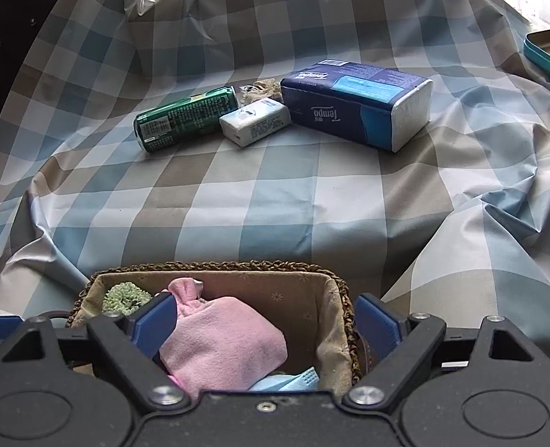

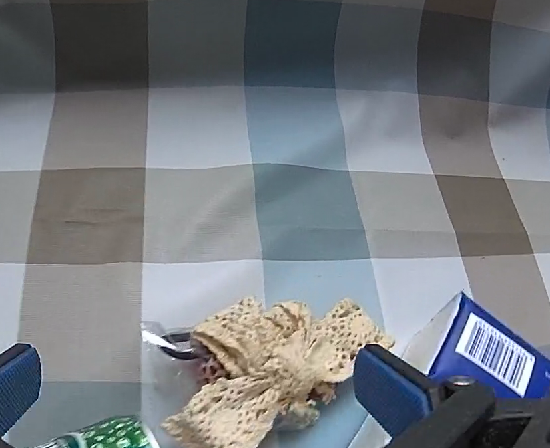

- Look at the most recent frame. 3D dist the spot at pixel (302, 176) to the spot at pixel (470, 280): 12.0 centimetres
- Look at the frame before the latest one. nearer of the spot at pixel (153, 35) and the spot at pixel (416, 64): the spot at pixel (416, 64)
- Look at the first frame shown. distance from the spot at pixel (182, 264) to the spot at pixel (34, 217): 21.5 centimetres
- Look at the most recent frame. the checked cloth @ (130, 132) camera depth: 29.1 centimetres
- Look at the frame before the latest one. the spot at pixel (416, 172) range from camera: 30.0 centimetres
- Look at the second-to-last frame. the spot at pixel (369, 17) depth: 54.7 centimetres
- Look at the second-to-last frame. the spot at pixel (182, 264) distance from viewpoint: 27.9 centimetres
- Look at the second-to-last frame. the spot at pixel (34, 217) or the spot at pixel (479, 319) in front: the spot at pixel (479, 319)
